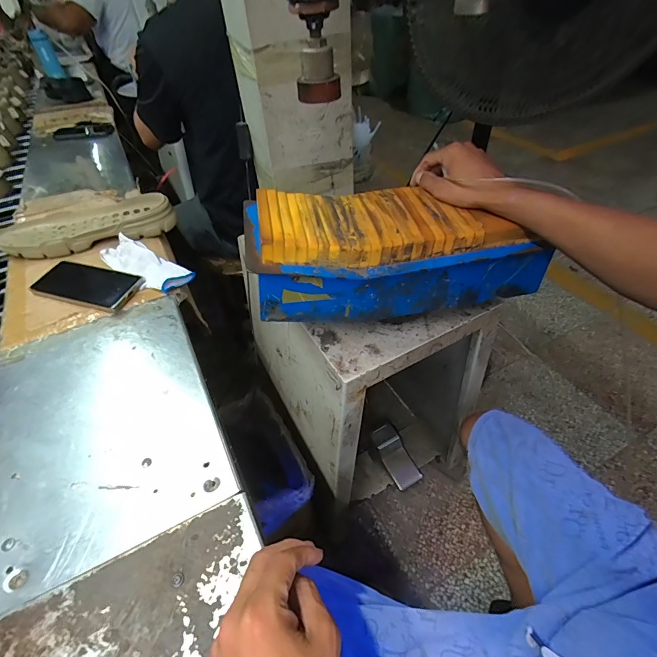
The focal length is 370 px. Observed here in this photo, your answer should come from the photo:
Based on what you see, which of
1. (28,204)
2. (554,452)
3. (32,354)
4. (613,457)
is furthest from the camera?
(613,457)

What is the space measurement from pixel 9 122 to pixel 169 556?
4.750 ft

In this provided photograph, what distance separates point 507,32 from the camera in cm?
51.5

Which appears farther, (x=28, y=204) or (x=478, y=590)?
(x=478, y=590)

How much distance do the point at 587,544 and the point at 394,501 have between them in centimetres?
60.5

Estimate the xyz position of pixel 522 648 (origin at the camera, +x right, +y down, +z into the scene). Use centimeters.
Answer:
(20.2, 33.3, 38.7)

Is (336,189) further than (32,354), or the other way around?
(336,189)

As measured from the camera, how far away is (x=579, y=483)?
1.693 feet

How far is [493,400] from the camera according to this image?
1.20 m

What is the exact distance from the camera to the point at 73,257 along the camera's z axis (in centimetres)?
64.8

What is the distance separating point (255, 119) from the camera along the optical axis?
60.8 cm

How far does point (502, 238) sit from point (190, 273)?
1.543 ft

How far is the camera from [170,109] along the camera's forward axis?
79.7 centimetres

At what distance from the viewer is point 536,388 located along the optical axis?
3.905 feet

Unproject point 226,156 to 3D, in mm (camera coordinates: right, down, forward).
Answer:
(-232, -390, 843)

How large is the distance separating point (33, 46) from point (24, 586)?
6.203 ft

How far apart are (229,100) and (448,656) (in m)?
0.93

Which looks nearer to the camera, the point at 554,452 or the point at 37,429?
the point at 37,429

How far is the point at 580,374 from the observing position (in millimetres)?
1222

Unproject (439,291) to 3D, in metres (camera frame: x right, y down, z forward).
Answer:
(0.150, -0.050, 0.500)

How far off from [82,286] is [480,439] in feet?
2.26

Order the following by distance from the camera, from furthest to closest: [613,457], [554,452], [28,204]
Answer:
[613,457] > [28,204] > [554,452]

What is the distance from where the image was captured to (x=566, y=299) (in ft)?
4.77
